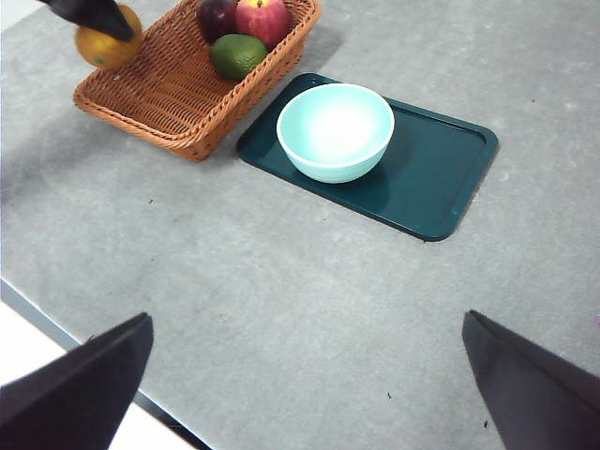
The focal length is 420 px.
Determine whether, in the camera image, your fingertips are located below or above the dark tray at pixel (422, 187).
below
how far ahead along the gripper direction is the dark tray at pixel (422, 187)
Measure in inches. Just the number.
12.8
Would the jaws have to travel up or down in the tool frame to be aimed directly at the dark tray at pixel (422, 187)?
down
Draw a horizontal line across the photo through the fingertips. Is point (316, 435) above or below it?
below
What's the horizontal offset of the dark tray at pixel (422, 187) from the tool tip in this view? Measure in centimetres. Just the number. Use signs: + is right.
12.1
